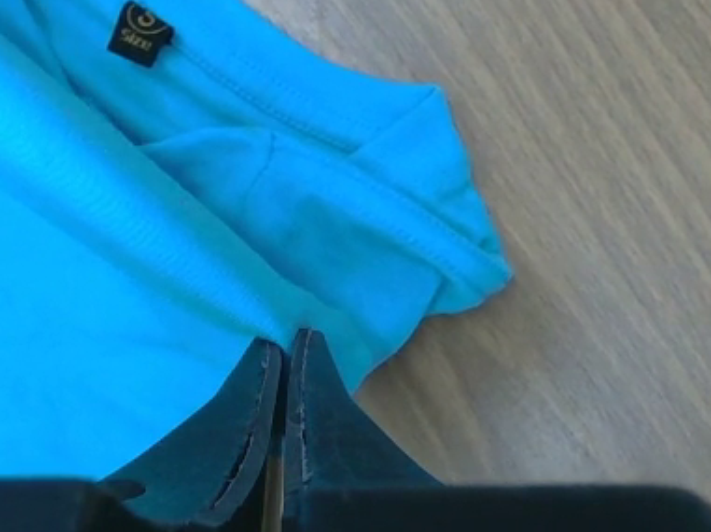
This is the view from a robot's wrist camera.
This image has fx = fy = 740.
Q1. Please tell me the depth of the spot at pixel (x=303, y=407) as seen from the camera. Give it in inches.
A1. Its depth is about 4.0 inches.

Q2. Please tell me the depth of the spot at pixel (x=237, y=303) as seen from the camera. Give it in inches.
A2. Its depth is about 6.4 inches.

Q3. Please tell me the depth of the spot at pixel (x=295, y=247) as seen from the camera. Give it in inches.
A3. Its depth is about 8.2 inches.

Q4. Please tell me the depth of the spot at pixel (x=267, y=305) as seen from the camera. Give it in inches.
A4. Its depth is about 6.4 inches.

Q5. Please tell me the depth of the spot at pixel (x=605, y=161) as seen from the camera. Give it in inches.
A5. Its depth is about 8.1 inches.

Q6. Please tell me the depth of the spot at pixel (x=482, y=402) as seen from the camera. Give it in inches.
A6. Its depth is about 8.4 inches.

